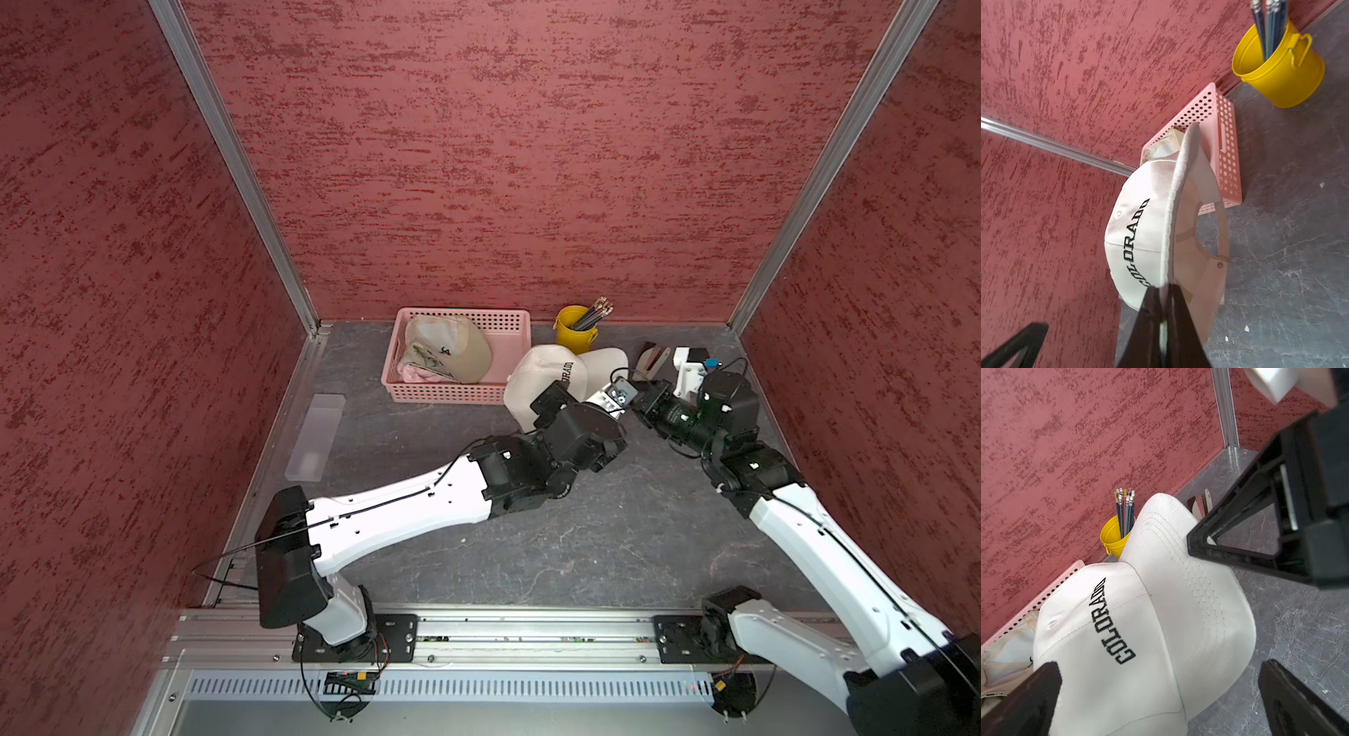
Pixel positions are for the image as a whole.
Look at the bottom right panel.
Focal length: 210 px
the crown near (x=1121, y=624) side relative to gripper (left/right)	Left.
